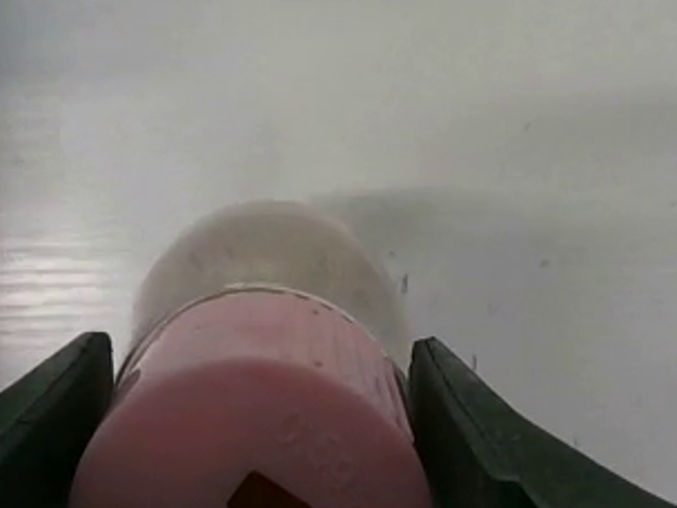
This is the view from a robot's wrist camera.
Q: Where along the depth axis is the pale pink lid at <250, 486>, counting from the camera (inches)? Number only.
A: 4.1
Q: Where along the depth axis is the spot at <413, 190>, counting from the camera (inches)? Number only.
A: 11.6
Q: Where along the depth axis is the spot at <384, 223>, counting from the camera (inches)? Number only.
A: 11.6
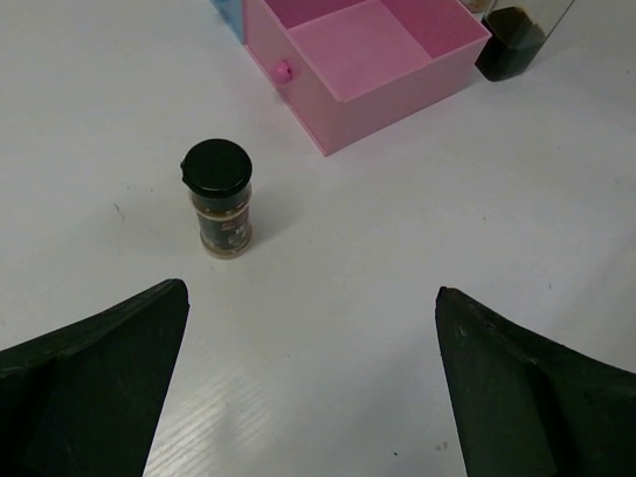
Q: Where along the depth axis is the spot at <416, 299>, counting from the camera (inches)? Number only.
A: 14.3
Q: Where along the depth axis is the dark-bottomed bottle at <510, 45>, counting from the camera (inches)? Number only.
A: 16.9
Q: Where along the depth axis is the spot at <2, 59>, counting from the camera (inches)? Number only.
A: 16.0
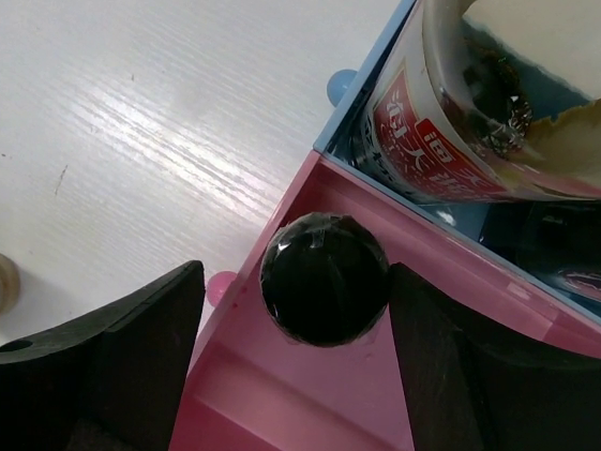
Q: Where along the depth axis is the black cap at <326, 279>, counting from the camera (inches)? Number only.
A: 4.9
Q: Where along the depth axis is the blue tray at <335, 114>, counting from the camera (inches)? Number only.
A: 6.2
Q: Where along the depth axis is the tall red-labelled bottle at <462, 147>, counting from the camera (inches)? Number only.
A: 3.3
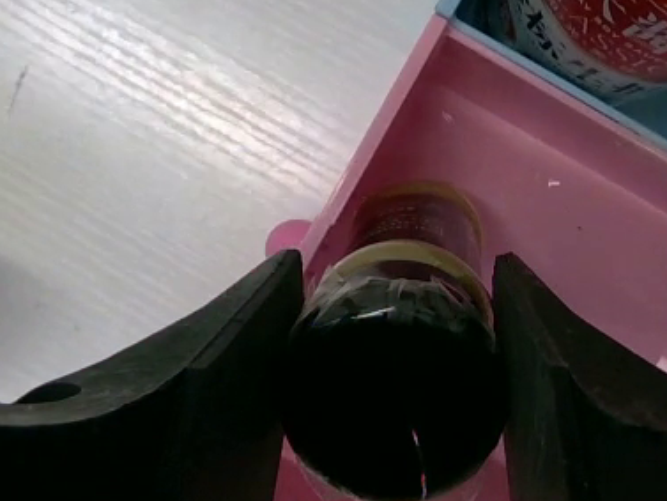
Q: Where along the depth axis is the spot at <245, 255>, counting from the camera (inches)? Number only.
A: 9.9
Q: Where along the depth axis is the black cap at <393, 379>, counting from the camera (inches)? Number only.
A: 4.1
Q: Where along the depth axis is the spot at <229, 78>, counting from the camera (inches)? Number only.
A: 9.6
